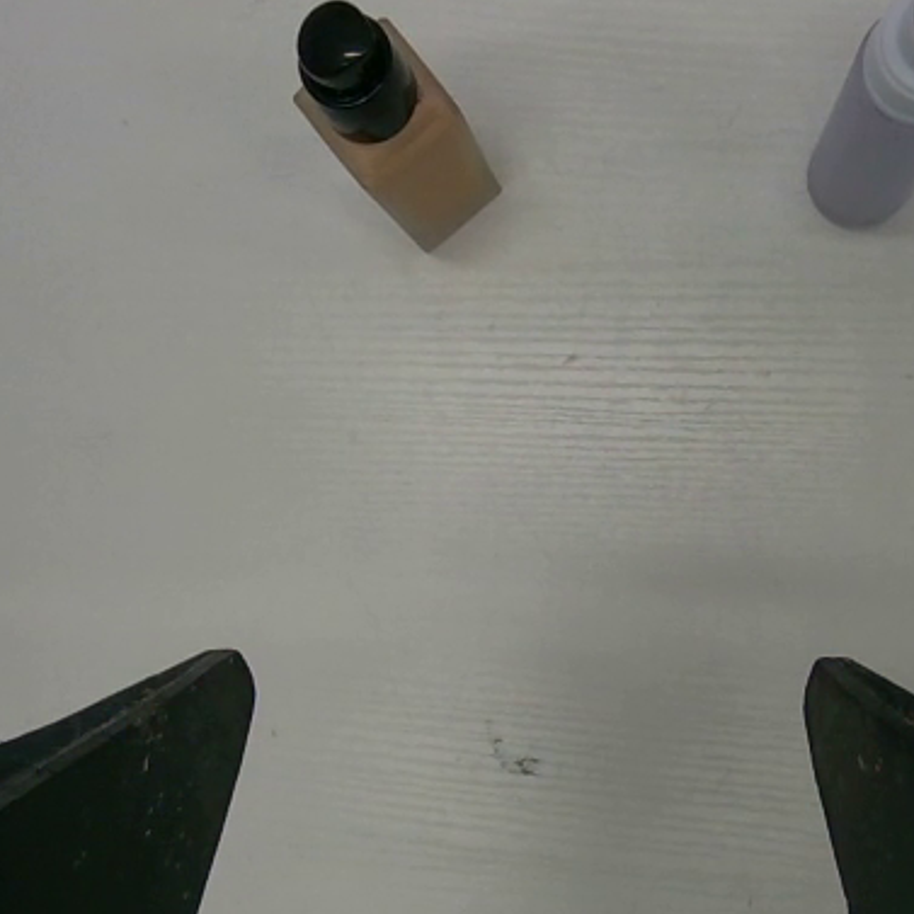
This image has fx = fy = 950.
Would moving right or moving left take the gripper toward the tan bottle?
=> left
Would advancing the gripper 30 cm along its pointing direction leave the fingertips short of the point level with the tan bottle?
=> No
